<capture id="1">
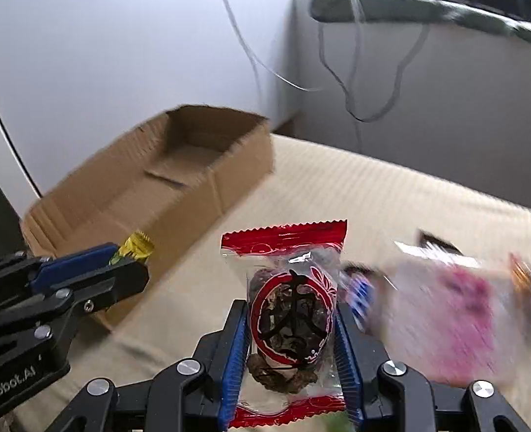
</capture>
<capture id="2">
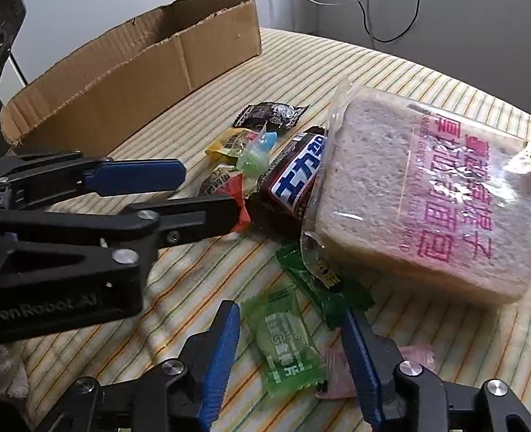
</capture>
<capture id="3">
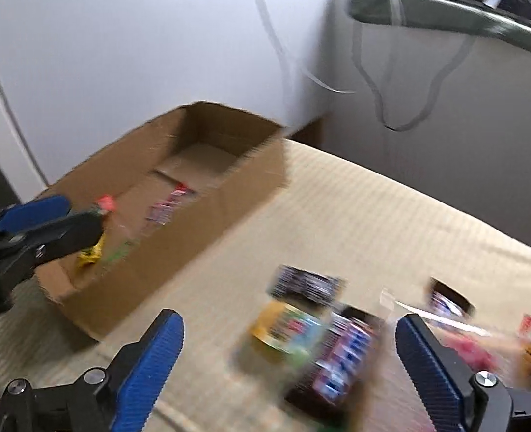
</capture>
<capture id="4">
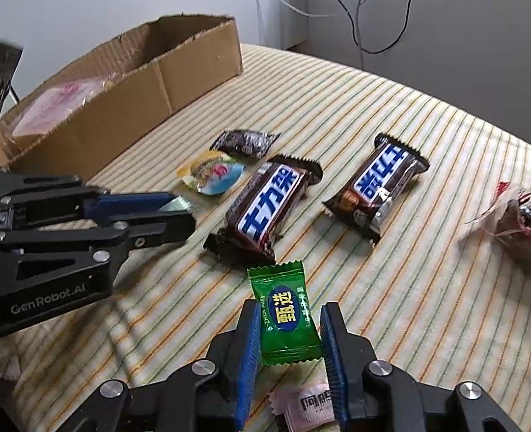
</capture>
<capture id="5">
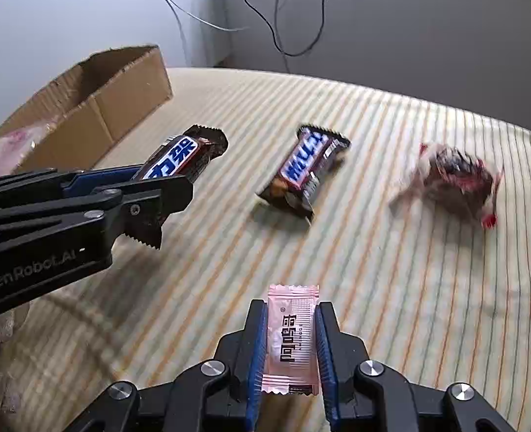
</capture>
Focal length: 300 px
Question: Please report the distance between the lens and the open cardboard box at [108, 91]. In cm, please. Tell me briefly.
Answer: About 23.5 cm from the camera.

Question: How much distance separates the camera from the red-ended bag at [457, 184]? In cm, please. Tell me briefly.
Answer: 15.6 cm.

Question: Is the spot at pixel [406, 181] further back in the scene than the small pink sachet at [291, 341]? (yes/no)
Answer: yes

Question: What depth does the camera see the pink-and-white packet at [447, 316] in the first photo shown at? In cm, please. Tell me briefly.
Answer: 14.5 cm or so.

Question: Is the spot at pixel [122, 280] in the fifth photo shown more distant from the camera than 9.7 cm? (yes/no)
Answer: yes

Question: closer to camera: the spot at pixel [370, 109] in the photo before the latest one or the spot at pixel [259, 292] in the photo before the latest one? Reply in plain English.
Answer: The spot at pixel [259, 292] in the photo before the latest one, it seems.

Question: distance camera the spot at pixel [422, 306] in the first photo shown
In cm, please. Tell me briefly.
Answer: It's roughly 15.3 cm from the lens.

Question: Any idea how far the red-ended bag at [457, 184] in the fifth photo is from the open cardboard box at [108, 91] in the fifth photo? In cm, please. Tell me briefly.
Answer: 28.8 cm

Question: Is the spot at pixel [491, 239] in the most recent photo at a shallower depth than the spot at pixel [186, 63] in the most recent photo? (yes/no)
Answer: yes

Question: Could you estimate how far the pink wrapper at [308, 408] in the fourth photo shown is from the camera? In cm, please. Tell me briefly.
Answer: I'd estimate 10.8 cm.

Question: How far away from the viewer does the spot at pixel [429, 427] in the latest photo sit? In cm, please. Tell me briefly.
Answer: Roughly 5.7 cm.

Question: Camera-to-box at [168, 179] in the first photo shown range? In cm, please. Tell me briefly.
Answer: About 34.9 cm from the camera.

